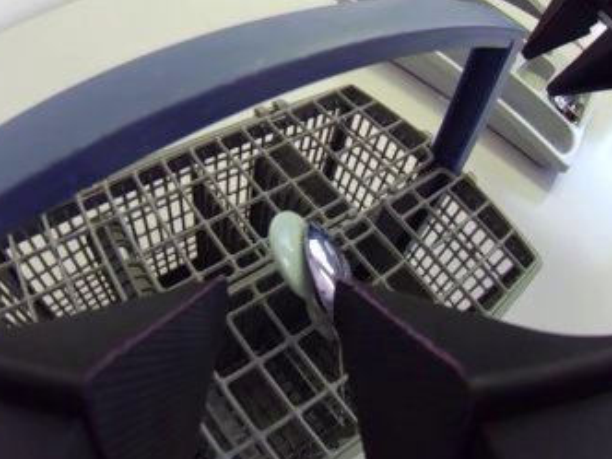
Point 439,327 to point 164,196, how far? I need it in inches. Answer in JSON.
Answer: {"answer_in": 5.3}
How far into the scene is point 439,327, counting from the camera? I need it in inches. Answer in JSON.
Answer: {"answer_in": 2.7}
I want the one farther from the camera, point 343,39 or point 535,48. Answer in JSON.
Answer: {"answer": "point 535,48"}
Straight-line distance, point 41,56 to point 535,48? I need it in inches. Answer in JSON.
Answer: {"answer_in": 20.9}
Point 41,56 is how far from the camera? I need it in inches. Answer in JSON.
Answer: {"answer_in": 15.3}
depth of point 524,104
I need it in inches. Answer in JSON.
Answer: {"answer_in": 17.5}
